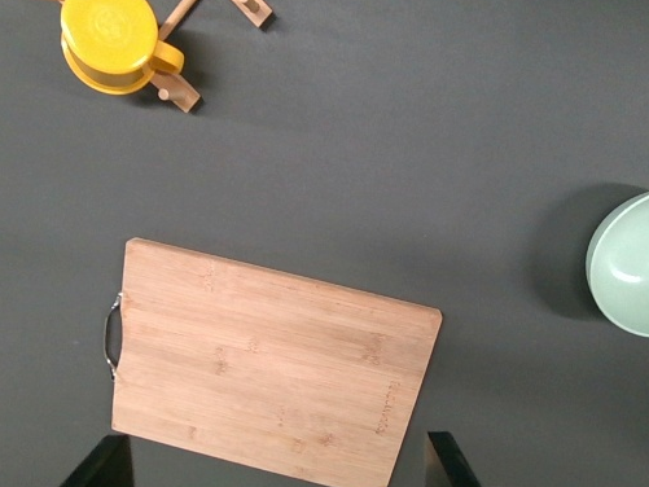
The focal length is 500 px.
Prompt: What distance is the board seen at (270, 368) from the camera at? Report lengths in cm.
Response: 53.1

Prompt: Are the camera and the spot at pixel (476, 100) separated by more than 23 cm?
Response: Yes.

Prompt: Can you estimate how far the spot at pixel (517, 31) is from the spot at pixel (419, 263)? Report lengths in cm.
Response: 22.1

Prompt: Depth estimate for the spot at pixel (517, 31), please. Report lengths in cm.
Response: 44.3

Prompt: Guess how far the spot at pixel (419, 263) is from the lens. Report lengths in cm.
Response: 50.1

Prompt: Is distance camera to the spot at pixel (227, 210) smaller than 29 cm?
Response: No.

